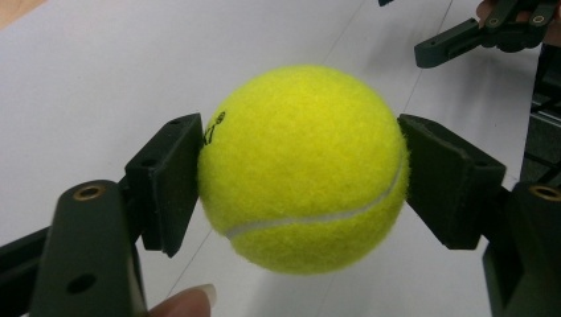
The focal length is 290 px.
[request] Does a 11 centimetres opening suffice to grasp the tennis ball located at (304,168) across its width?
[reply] Yep.
